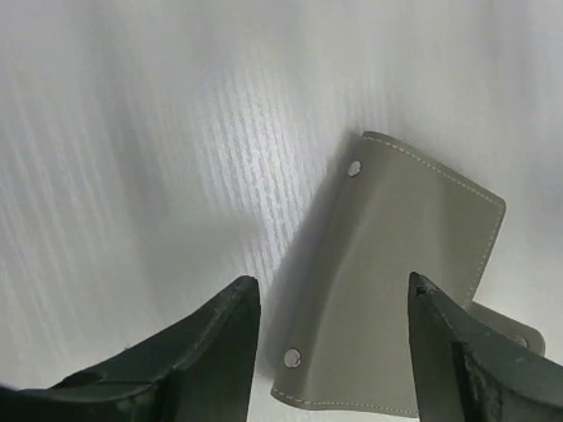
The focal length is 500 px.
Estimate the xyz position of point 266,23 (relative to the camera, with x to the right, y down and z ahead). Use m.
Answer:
(-0.005, -0.064, 0.172)

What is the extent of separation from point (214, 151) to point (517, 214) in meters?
0.161

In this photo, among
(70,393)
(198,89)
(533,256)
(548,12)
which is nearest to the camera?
(70,393)

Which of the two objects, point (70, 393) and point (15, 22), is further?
point (15, 22)

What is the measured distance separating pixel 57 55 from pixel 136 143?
0.032 metres

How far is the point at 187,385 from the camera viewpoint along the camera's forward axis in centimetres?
7.8

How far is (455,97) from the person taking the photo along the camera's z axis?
21.3 centimetres

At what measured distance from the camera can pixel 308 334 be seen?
18.3 centimetres

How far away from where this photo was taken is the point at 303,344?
0.183 meters

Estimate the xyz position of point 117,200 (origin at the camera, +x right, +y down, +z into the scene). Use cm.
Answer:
(-5.1, -0.3, 16.0)

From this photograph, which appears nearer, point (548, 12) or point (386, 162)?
point (386, 162)

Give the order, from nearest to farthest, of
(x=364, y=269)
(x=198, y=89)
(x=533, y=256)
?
(x=198, y=89)
(x=364, y=269)
(x=533, y=256)

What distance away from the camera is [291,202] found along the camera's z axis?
186 millimetres

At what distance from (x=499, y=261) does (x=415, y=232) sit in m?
0.077

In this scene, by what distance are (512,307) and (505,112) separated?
10.3 cm

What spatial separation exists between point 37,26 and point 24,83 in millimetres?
16

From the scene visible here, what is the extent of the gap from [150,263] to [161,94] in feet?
0.178

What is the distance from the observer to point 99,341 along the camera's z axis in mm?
164

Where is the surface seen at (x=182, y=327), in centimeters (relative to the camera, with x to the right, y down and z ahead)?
(-2.0, 2.3, 10.2)

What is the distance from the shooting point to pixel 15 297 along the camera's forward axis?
0.152 metres

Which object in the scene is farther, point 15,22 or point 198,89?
point 198,89

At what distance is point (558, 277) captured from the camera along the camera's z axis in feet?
0.873

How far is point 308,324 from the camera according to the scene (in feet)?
0.601
